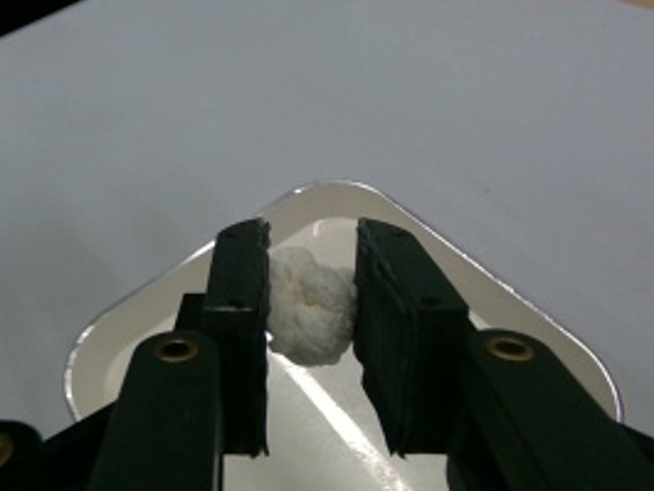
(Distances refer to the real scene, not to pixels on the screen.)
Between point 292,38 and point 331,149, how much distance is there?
0.118m

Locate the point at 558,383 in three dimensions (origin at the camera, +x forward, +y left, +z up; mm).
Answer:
(66, -27, -16)

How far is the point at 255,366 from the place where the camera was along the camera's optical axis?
0.076 meters

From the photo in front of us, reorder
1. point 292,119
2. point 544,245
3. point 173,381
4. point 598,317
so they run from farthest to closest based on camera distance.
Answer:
point 292,119 → point 544,245 → point 598,317 → point 173,381

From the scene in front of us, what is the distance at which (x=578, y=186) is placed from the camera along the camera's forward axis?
0.248 m

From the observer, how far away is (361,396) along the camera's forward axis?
194mm

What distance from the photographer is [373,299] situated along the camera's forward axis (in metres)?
0.087

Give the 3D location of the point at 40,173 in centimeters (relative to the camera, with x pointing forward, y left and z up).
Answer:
(29.3, 16.7, 4.2)

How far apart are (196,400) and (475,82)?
283 mm

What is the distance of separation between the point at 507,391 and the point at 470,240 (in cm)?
17.6

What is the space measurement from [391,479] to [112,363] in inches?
4.51

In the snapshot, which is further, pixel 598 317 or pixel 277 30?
pixel 277 30

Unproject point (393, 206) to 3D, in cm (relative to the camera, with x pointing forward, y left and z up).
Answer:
(22.7, -2.7, 1.7)

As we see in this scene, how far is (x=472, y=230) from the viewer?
0.783 ft

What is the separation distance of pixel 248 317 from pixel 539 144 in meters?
0.231

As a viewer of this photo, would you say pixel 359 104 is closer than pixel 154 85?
Yes

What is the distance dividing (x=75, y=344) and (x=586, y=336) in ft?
0.622

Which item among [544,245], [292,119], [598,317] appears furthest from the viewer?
[292,119]

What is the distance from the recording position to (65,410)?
200mm

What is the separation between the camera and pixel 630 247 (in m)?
0.226

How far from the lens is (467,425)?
0.239 feet

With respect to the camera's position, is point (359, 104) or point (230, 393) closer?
point (230, 393)

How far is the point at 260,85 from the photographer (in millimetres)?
325
